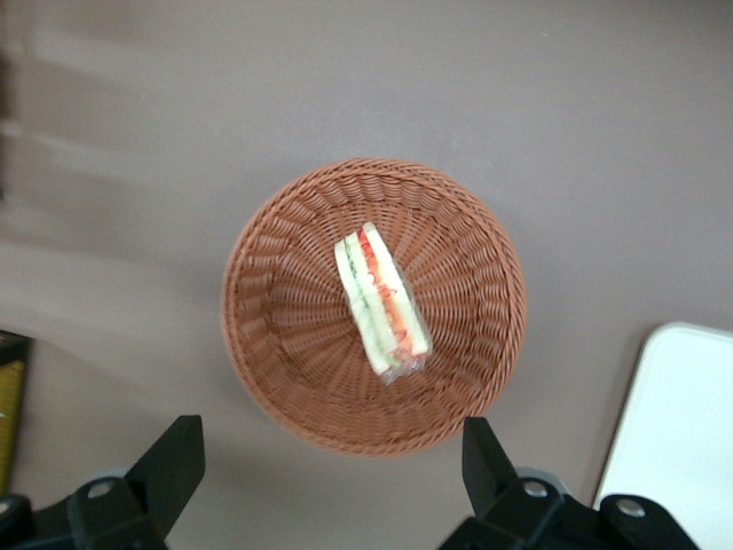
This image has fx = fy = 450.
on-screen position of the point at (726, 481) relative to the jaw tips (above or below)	below
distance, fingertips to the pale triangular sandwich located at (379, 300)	0.225 m
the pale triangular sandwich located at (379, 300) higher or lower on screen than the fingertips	higher
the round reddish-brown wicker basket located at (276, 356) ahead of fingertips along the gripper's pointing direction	0.299 m
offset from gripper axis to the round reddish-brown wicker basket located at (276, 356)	left by 0.085 m / down by 0.078 m
